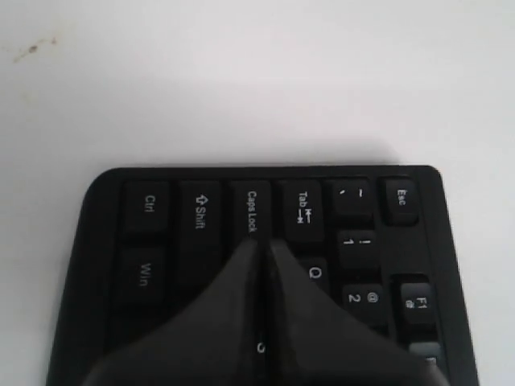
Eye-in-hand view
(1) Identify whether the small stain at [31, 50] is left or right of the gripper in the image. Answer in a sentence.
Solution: The small stain at [31, 50] is positioned to the gripper's left.
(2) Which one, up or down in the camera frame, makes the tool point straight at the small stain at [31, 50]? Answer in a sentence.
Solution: In this camera frame, the fingers aim at the small stain at [31, 50] once they move up.
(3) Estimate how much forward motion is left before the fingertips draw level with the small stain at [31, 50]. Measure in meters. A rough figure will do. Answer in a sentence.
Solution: Depth-wise, along the approach, the small stain at [31, 50] lies in front of the fingers by 0.09 m.
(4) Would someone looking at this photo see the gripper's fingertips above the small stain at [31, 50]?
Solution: No.
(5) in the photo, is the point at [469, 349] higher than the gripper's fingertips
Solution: No.
